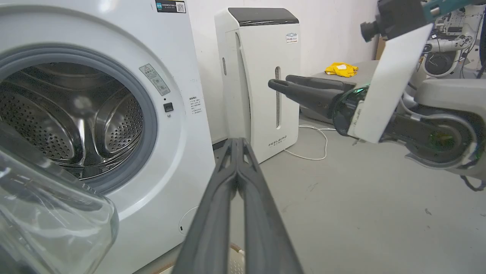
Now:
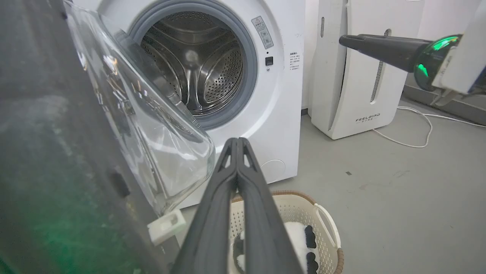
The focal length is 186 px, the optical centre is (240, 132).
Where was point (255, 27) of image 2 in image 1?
[145, 75]
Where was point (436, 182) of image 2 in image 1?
[339, 188]
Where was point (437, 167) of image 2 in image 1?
[336, 174]
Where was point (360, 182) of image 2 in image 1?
[282, 204]
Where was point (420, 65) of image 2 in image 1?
moved
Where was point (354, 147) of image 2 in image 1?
[272, 170]
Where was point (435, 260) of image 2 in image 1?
[353, 263]
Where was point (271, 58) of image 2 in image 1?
[170, 104]
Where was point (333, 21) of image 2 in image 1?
[232, 61]
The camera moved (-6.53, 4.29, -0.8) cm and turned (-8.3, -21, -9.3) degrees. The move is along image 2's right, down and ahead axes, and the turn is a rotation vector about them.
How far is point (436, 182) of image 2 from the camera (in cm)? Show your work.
In image 1: (339, 188)
Lens distortion: too large to triangulate
Estimated depth ~ 65.1 cm
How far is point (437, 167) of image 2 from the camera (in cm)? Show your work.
In image 1: (336, 174)
Lens distortion: too large to triangulate
Estimated depth ~ 70.8 cm
